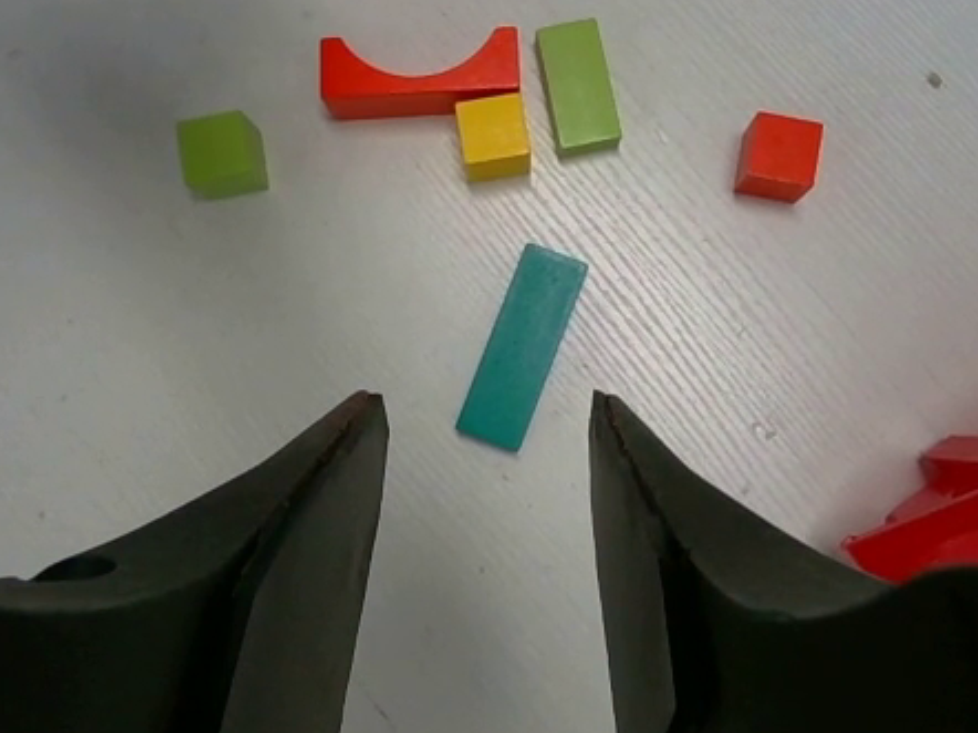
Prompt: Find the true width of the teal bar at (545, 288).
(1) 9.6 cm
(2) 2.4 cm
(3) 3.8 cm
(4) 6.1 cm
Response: 2

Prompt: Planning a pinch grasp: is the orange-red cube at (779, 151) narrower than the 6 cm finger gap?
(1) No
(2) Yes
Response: 2

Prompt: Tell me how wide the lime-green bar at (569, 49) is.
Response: 2.4 cm

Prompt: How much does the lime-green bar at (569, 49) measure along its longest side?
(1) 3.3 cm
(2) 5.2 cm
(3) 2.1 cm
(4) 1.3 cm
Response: 2

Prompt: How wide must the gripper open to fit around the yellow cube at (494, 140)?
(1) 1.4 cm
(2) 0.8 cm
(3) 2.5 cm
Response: 3

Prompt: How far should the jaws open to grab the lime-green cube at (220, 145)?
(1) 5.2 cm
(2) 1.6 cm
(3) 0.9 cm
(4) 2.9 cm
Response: 4

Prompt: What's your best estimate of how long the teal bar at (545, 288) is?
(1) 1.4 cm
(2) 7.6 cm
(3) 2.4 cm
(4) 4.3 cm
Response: 2

